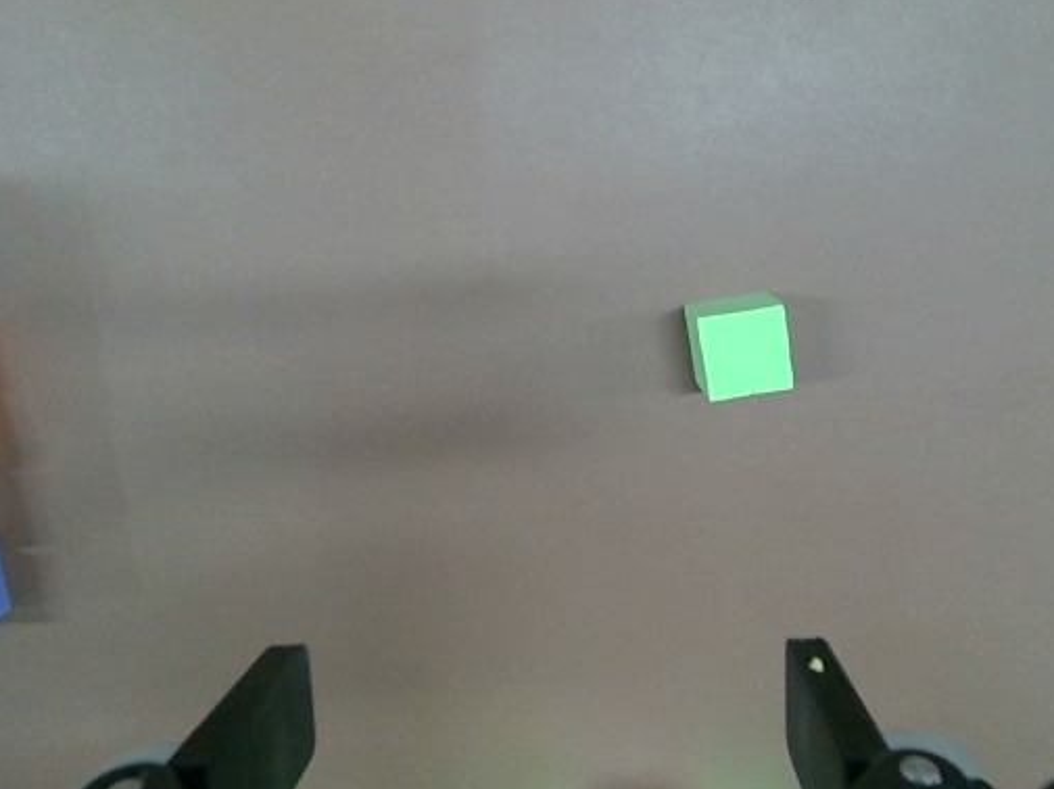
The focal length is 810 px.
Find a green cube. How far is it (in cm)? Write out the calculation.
Location: (739, 335)
Endpoints: (691, 354), (788, 339)
Apparent span = sqrt((788 - 691)^2 + (354 - 339)^2) = 98 px
True span ≈ 6.6 cm
Distance = focal length * true span / apparent span = 810 * 6.6 / 98 = 54.6 cm
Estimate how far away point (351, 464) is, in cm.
62.2
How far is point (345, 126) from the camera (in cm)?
56.2
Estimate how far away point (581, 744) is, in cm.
68.3
